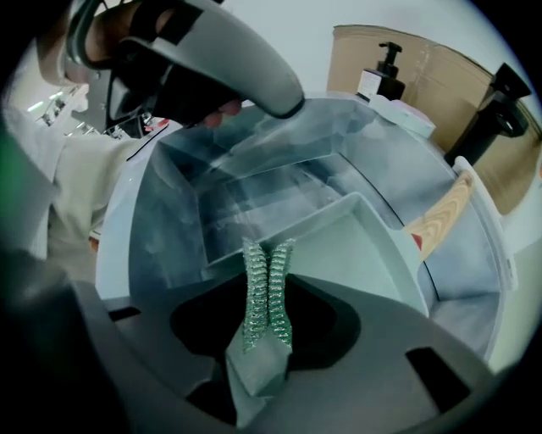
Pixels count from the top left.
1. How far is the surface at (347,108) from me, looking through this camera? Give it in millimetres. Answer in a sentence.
Along the camera's viewing axis, the surface at (347,108) is 181 millimeters out.
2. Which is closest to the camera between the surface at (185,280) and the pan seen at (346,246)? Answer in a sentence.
Comparing the surface at (185,280) and the pan seen at (346,246), the smaller distance from the camera belongs to the surface at (185,280).
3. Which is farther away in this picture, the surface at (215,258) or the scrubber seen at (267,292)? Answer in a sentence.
For the surface at (215,258) versus the scrubber seen at (267,292), the deeper object is the surface at (215,258).
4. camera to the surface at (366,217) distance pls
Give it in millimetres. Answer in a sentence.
Along the camera's viewing axis, the surface at (366,217) is 121 millimeters out.
